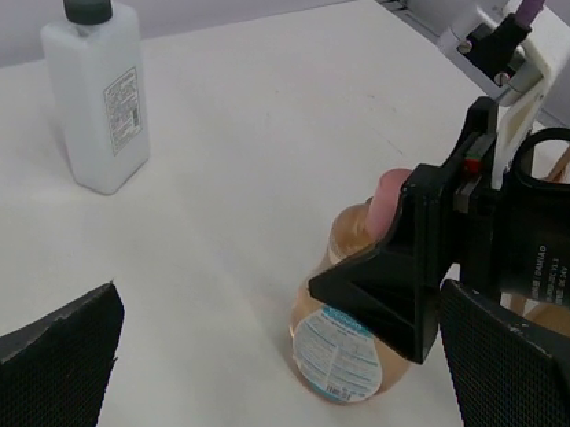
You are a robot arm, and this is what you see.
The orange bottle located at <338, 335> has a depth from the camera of 0.342 m.
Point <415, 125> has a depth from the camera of 0.654 m.
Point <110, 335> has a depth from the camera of 0.139 m.
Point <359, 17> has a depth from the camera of 0.833 m.
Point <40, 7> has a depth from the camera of 0.637 m.
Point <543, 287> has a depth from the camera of 0.236 m.
